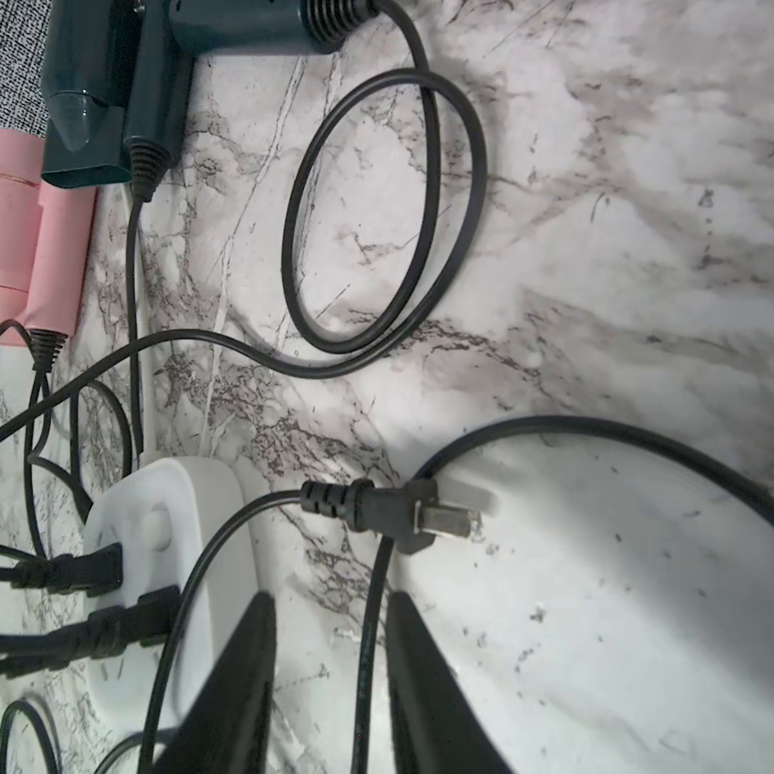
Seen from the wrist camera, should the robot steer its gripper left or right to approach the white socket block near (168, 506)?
left
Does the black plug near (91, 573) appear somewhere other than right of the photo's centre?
yes
